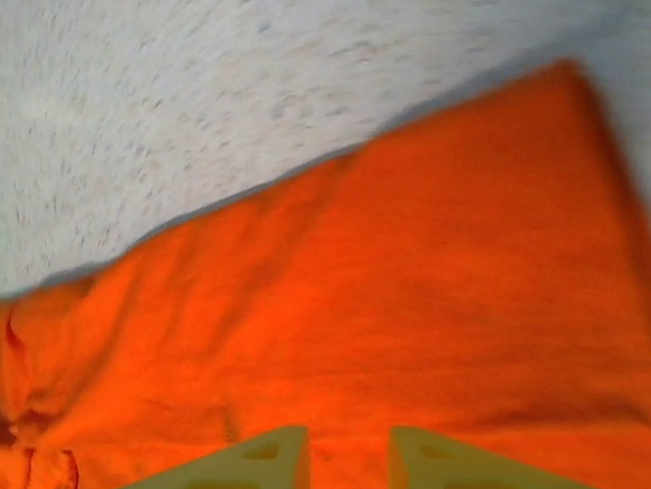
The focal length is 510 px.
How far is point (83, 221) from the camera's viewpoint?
31.5cm

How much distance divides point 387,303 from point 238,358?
85 millimetres

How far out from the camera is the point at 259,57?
0.222 m

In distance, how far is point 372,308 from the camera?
19.4cm

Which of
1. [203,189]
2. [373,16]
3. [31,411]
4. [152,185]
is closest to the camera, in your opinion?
[373,16]

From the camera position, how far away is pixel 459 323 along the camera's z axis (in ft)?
0.571

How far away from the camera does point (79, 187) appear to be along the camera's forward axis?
12.36 inches

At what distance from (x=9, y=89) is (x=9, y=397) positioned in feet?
0.724

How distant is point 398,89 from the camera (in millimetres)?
185

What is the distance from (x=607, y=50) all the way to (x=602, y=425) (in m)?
0.112

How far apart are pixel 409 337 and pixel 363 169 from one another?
0.064 metres

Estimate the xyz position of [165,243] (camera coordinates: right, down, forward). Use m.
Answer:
(-0.079, 0.000, 0.253)

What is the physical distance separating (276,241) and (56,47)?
20.8 centimetres

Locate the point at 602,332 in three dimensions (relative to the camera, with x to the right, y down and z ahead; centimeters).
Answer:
(8.3, 2.6, 14.8)

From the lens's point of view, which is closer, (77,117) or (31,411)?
(77,117)

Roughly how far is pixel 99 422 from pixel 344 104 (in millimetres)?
250

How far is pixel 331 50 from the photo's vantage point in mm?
200

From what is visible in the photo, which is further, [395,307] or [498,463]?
[395,307]

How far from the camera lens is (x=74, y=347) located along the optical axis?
316 mm

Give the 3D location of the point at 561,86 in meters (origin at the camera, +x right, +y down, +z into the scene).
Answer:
(0.069, -0.046, 0.146)

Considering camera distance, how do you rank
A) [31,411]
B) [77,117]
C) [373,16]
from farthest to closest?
[31,411], [77,117], [373,16]

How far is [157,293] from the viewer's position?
0.257 m

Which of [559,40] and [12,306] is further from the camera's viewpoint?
[12,306]
